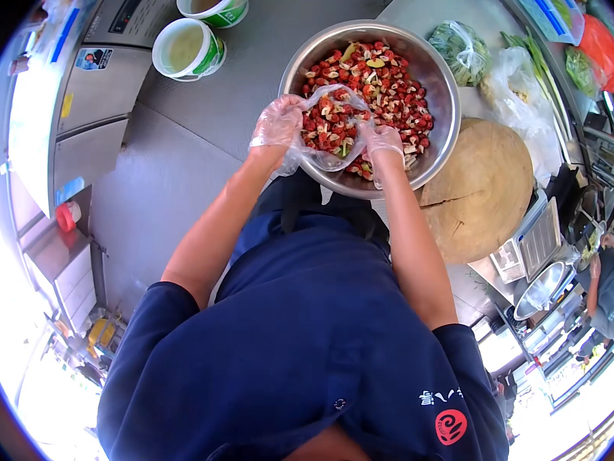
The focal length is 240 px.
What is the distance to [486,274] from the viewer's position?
1.00m

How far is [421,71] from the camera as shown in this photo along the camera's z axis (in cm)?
42.6

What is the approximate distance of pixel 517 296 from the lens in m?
0.76

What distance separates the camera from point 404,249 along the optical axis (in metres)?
0.35

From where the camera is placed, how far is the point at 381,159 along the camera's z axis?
1.269ft

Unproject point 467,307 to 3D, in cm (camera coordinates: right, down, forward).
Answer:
(154.6, 76.2, 182.3)

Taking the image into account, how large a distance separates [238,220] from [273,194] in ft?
0.84

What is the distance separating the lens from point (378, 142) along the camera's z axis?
15.59 inches

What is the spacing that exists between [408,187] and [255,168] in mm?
248

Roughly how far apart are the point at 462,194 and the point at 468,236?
0.14 meters

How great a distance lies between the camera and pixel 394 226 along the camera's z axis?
0.37 metres

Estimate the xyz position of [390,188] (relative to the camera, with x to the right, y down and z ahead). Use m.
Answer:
(0.142, -0.071, 0.380)

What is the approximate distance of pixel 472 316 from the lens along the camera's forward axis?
6.176ft

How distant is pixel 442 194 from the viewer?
1.612ft

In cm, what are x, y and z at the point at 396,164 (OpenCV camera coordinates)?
(15.3, -11.4, 37.4)

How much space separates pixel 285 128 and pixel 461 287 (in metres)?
2.24

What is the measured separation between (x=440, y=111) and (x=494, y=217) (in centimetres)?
33.9
